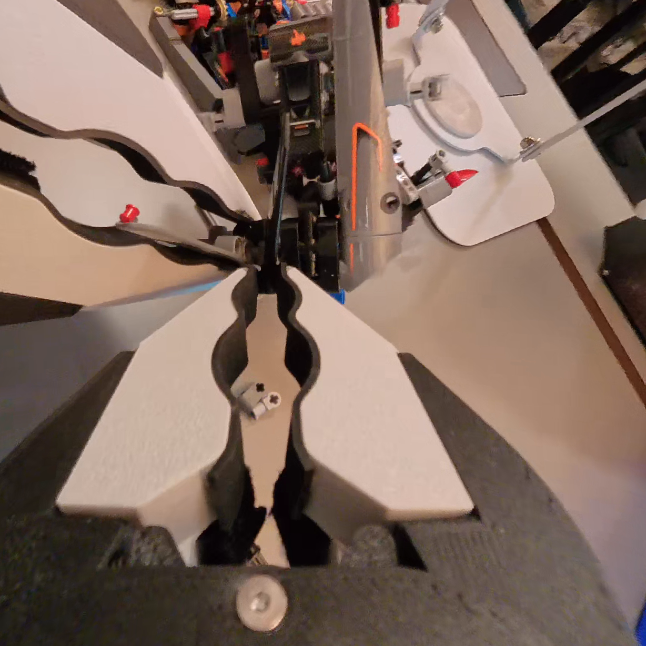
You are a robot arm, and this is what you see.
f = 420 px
Estimate the true distance between point (639, 386) and the white stand plate near (472, 143). Give it in cm.
24.0 cm
In this picture, how far from the camera is the white stand plate near (472, 143), in cm?
36.2 cm
distance camera the grey connector near (258, 397)
Give it in cm.
20.0 cm
What's the z-distance of point (549, 584) from the camera, in cm?
6.1 cm
Tell me how far into the scene point (489, 19) sits, measured from the camera. Give it in cm.
47.1 cm
